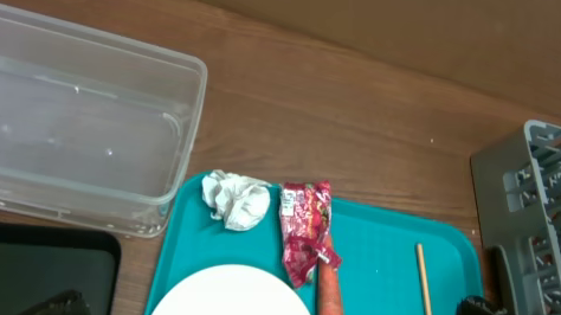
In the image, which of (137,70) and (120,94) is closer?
(137,70)

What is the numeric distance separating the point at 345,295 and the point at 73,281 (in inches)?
12.03

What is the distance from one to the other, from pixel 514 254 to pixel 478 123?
10.16 inches

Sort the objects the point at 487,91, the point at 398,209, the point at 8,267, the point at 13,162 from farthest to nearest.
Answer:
the point at 487,91 → the point at 398,209 → the point at 13,162 → the point at 8,267

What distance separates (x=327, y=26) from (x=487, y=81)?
12.14 inches

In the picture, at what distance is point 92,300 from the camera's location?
387mm

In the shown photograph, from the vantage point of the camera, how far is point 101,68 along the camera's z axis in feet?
1.537

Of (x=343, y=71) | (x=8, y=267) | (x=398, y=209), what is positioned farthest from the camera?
(x=343, y=71)

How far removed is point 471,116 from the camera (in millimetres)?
684

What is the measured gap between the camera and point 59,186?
1.141 feet

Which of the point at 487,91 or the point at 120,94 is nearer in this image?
the point at 120,94

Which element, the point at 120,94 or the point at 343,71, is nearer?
the point at 120,94

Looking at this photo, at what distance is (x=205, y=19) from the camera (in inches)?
24.58

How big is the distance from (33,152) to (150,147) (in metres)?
0.132

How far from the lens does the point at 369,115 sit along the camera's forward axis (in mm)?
620

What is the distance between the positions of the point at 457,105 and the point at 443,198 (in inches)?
7.81

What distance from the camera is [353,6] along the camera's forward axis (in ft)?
2.014

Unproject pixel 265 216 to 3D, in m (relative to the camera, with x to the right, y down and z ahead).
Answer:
(-0.019, 0.074, 0.482)

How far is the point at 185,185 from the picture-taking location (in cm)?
45.7

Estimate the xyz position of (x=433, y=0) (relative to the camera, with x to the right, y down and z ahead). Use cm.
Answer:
(22.9, -23.4, 58.6)

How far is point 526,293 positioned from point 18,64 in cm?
69.6

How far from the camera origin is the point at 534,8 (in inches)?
22.68

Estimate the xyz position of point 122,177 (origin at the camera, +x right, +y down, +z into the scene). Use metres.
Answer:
(-0.190, 0.024, 0.457)
